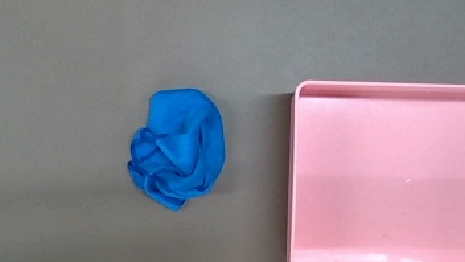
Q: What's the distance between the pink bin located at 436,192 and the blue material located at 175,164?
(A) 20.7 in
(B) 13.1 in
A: B
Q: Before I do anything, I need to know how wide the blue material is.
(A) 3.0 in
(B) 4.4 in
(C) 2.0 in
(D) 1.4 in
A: B
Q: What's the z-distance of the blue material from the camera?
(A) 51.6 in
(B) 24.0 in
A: B
